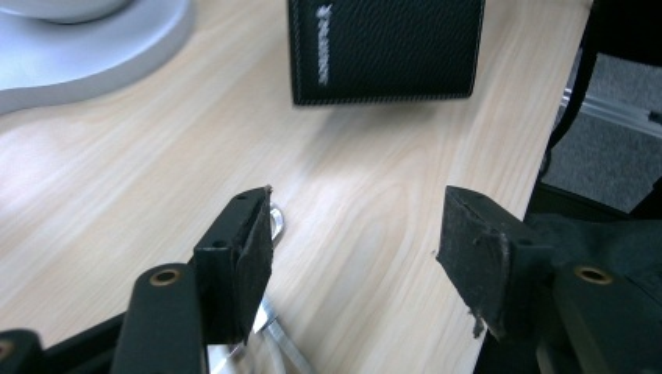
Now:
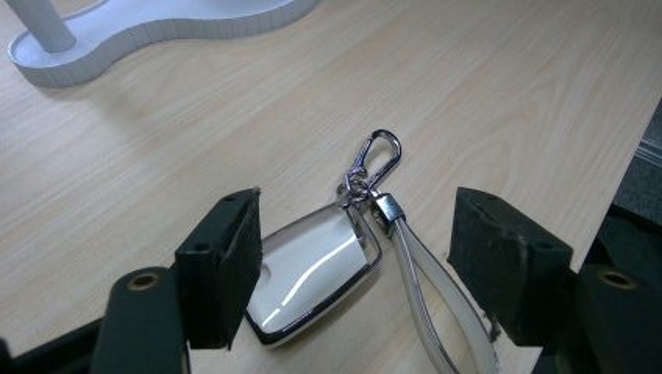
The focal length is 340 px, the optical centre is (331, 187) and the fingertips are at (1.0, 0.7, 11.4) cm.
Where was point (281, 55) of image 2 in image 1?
[145, 115]
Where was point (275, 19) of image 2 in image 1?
[135, 69]
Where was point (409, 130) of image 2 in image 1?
[293, 189]
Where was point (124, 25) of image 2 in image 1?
out of view
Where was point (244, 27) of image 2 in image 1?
[98, 85]
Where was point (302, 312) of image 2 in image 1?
out of view
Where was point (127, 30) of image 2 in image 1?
out of view
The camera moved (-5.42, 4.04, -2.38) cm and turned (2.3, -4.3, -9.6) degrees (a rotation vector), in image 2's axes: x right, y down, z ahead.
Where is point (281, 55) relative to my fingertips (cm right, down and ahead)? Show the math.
Match in image 1: (145, 115)
Lens distortion: small
With the camera's turn undone = (145, 115) rotated by (-2.3, 4.3, 9.6) degrees = (191, 105)
Disparity in x = 191 - 281 = -90 px
Pixels from centre = 191 - 331 = -140 px
Depth = (focal length · move right - pixels from centre · move ahead) / disparity = (340 · (-5.42) - (-140) · (-2.38)) / (-90) = (-1842.8 - 333.2) / (-90) = -2176 / (-90) = 24.2 cm
Right of the camera = (x - centre x) · depth / focal length = (281 - 331) · 24.2 / 340 = -3.6 cm
Down from the camera = (y - centre y) · depth / focal length = (55 - 187) · 24.2 / 340 = -9.4 cm
Offset = (right, down, depth) - fingertips = (-3.6, -9.4, 24.2) - (1.0, 0.7, 11.4) = (-4.6, -10.1, 12.8) cm
Between the fingers? no
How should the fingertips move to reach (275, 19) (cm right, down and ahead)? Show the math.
Match in image 1: (135, 69)
Lens distortion: small
With the camera's turn undone = (135, 69) rotated by (-2.3, 4.3, 9.6) degrees = (190, 61)
Disparity in x = 190 - 275 = -85 px
Pixels from centre = 190 - 331 = -141 px
Depth = (focal length · move right - pixels from centre · move ahead) / disparity = (340 · (-5.42) - (-141) · (-2.38)) / (-85) = (-1842.8 - 335.58) / (-85) = -2178.38 / (-85) = 25.6 cm
Right of the camera ≈ -4.2 cm
Down from the camera ≈ -12.8 cm
Offset = (right, down, depth) - fingertips = (-4.2, -12.8, 25.6) - (1.0, 0.7, 11.4) = (-5.2, -13.5, 14.2) cm
Between the fingers? no
